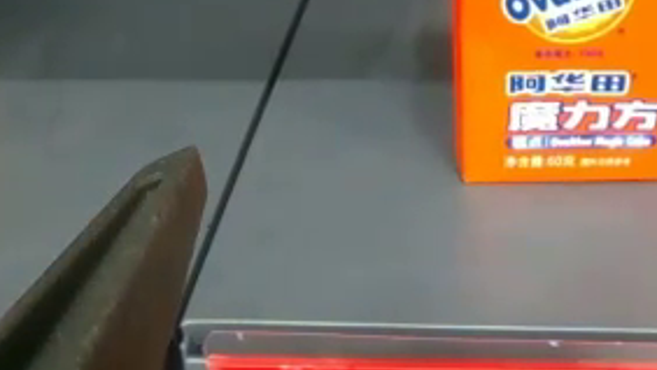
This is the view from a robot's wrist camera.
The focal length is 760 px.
Could you check which is nearer to the camera, the spot at (320, 63) or the spot at (262, 178)?
The spot at (262, 178), I think.

Find the depth of the spot at (413, 266).
24.0 centimetres or so.

hey which is further back, the spot at (585, 59) or the spot at (47, 145)
The spot at (47, 145) sits farther back.

